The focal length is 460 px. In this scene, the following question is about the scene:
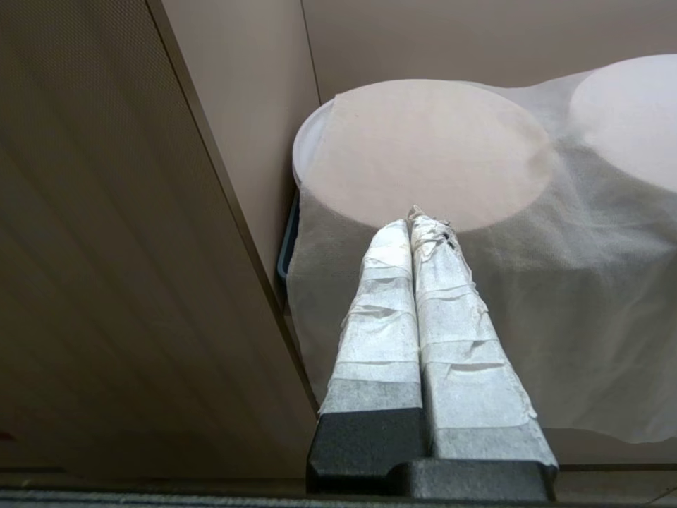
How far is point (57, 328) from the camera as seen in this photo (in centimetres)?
42.3

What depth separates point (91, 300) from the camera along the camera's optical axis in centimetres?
38.9

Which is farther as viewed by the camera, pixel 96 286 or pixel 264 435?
pixel 264 435

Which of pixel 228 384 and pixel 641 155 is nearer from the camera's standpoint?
pixel 641 155

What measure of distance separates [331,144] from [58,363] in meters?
0.345

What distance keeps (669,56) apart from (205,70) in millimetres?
505

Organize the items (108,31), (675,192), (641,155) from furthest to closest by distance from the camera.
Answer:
(641,155) → (675,192) → (108,31)

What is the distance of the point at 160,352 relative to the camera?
0.441 meters

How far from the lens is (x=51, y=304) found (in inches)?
15.61

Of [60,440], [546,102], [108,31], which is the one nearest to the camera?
[108,31]

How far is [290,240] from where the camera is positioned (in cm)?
39.7

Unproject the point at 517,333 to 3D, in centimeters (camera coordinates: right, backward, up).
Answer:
(15.8, -38.7, -7.0)

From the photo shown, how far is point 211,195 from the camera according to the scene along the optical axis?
0.296 m

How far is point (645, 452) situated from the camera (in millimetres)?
561

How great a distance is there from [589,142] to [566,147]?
2.0 centimetres

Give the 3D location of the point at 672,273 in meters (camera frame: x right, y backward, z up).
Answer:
(0.269, -0.342, -0.016)

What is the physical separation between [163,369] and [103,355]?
5.6 cm

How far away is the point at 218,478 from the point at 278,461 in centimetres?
14.3

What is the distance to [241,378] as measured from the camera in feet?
1.523

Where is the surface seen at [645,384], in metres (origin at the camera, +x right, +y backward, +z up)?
(0.304, -0.422, -0.130)

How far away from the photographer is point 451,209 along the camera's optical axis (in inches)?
14.20

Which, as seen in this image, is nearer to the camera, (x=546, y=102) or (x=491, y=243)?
(x=491, y=243)

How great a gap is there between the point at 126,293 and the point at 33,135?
0.143 m
